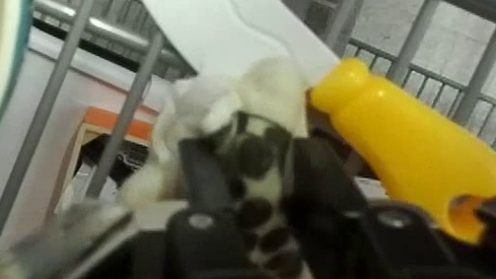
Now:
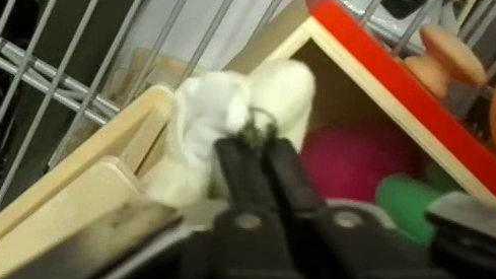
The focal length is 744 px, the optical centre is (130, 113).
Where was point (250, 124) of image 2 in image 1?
moved
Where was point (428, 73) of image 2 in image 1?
out of view
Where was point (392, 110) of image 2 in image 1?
out of view
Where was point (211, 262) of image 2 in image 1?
on the gripper
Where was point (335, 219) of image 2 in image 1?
on the gripper
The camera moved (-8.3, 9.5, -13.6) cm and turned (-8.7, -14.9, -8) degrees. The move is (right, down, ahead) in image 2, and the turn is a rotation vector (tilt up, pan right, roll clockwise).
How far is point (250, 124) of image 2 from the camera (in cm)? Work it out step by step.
In image 1: it moved, so can't triangulate
Depth by eye: about 17.3 cm
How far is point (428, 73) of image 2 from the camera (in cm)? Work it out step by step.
In image 1: out of view, so can't triangulate
Depth by eye: about 29.9 cm
